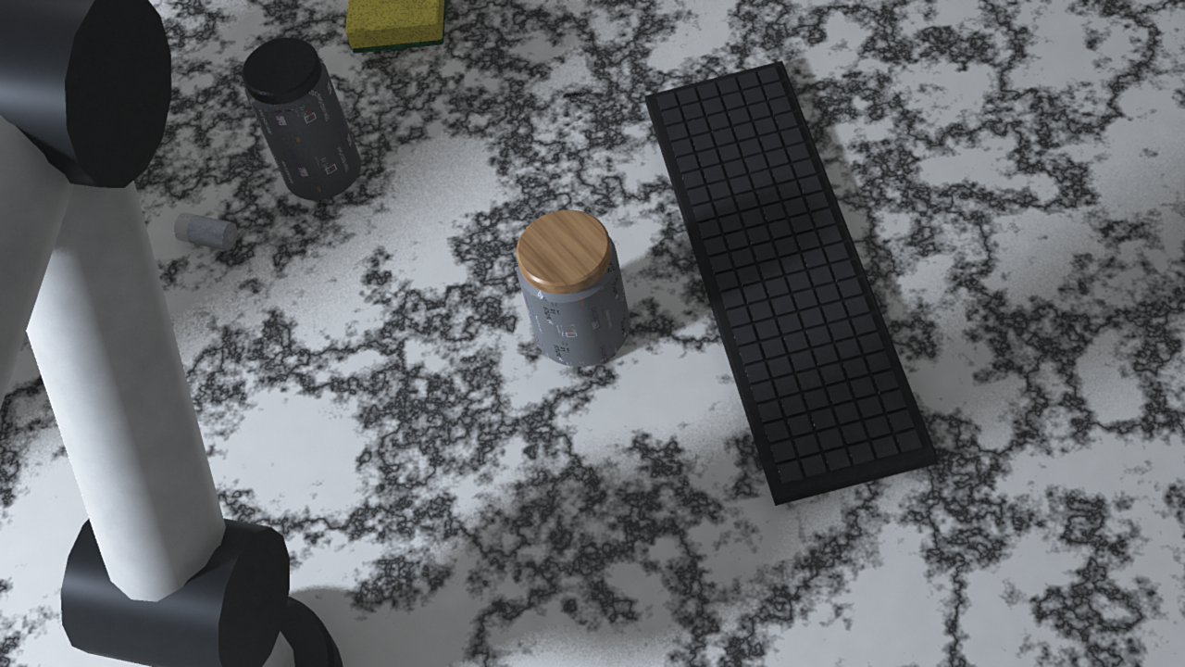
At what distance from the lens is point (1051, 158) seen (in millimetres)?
1479

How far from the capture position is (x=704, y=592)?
1295mm

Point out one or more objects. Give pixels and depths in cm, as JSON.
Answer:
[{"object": "keyboard", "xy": [787, 287], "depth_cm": 142.3}, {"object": "jar", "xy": [572, 288], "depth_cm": 133.1}]

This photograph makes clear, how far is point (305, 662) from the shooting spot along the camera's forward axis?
126.8 cm

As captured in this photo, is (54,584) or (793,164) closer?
(54,584)

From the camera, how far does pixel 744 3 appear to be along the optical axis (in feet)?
5.345

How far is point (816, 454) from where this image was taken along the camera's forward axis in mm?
1332

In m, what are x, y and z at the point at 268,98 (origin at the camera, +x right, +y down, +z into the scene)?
(-0.274, -0.198, 1.447)

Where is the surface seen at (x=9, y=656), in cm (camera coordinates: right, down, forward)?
(-45.6, 25.3, 134.3)

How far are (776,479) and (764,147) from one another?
33.0 cm

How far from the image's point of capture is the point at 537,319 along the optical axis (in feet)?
4.527

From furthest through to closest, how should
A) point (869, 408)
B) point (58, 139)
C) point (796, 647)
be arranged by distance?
1. point (869, 408)
2. point (796, 647)
3. point (58, 139)

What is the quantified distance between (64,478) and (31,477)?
29mm

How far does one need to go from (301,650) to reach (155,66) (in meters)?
0.521

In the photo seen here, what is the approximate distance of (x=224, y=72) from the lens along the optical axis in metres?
1.669

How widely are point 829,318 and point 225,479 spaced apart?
512 millimetres

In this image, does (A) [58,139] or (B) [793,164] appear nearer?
(A) [58,139]

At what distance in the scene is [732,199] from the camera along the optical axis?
1.482 m
